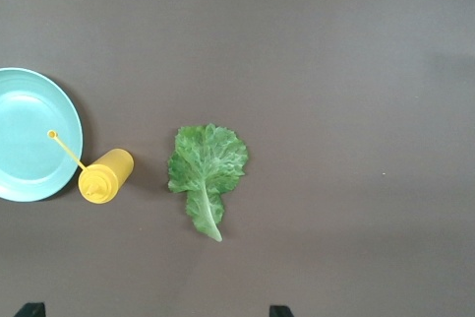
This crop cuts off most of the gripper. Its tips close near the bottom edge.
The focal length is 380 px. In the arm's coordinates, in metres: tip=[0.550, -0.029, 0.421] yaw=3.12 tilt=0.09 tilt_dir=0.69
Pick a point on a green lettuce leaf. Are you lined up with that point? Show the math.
Green lettuce leaf: at (208, 158)
Going straight down, the gripper lands at: (194, 169)
Offset right in the image ≈ 0.022 m
Offset up in the image ≈ 0.014 m
Image right, in the arm's axes = (cos(yaw), sin(yaw)) = (cos(3.12), sin(3.12)) = (-1.000, 0.022)
Image up, in the arm's axes = (-sin(yaw), cos(yaw)) = (-0.022, -1.000)
Move = offset right × image right + offset up × image up = 0.022 × (-1.000, 0.022) + 0.014 × (-0.022, -1.000) = (-0.022, -0.014) m
Target = tip + move = (0.550, -0.029) + (-0.022, -0.014) = (0.528, -0.043) m
Length of the move = √((-0.022)² + (-0.014)²) = 0.026 m
Lined up (within 0.02 m)? 0.026 ≥ 0.02, so no
